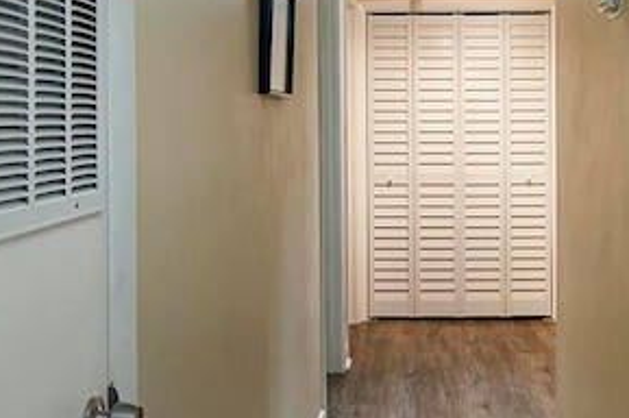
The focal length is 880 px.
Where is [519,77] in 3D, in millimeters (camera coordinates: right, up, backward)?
(1360, 876, -5698)

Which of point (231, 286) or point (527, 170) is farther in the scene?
point (527, 170)

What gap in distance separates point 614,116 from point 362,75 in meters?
3.67

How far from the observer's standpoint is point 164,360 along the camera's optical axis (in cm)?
151

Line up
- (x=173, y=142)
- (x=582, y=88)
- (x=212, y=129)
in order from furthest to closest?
(x=582, y=88)
(x=212, y=129)
(x=173, y=142)

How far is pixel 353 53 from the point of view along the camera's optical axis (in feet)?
18.5

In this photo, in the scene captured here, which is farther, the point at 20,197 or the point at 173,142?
the point at 173,142

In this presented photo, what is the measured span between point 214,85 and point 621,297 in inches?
44.6

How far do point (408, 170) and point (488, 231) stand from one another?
678 millimetres

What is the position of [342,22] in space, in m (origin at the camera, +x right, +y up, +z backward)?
(0.15, 0.98, -4.60)

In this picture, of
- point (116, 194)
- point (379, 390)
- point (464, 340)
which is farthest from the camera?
point (464, 340)

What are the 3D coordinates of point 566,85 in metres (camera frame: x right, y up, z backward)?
(0.88, 0.43, -2.96)

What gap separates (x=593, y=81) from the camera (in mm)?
2503

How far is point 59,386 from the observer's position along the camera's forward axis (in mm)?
1052

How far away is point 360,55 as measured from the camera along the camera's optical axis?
5733 mm

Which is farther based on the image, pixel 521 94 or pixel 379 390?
pixel 521 94

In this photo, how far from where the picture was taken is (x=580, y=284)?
2.79m

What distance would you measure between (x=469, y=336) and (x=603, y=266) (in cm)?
314

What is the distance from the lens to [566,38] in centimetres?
296

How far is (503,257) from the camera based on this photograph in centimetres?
579

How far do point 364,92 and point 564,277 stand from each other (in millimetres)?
3007

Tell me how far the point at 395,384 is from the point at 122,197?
3510 millimetres

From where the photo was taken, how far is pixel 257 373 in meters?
2.40
